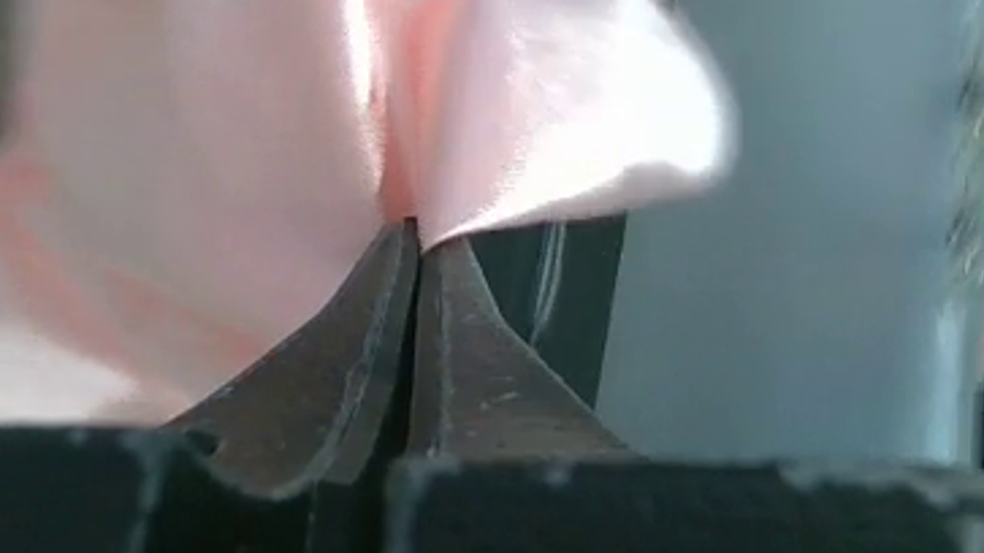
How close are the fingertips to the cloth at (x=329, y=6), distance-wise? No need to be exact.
6 cm
